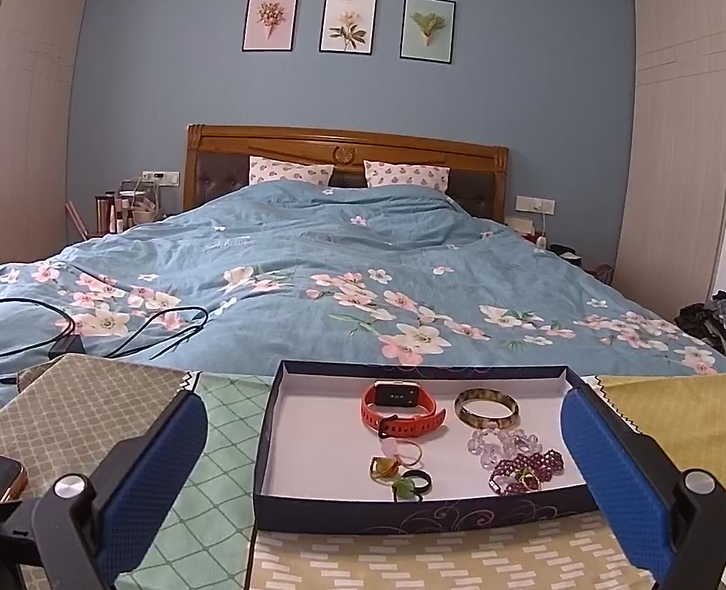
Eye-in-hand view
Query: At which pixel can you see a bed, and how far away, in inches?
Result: (306, 263), 39.4 inches
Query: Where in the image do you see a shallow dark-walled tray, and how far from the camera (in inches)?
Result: (421, 510), 9.6 inches
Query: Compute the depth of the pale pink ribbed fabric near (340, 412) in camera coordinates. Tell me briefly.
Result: I can't answer that: there isn't a pale pink ribbed fabric in the photo.
